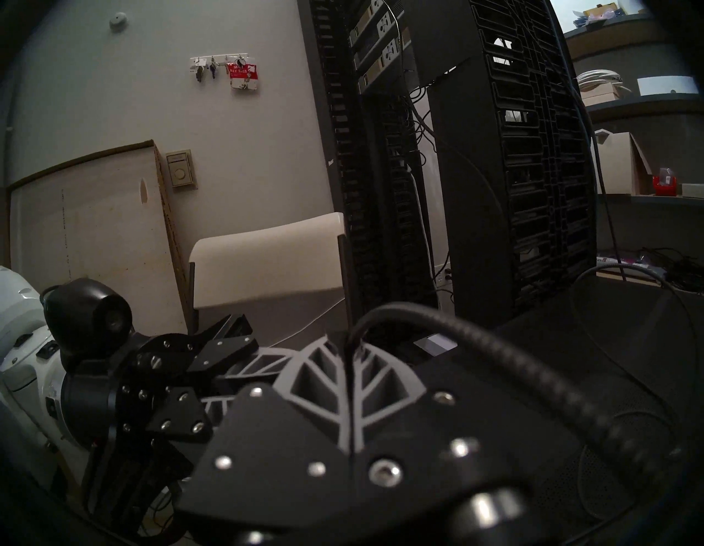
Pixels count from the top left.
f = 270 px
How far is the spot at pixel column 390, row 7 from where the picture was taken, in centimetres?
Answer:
60.3 cm
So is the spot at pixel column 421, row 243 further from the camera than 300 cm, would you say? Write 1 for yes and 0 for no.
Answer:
0
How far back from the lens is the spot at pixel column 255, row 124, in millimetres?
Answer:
944 mm
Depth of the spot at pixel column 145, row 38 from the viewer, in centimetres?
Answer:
73.3 cm
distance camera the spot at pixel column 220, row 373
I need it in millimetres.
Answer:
129 mm
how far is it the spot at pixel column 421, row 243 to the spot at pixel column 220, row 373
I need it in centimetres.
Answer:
107.0 cm
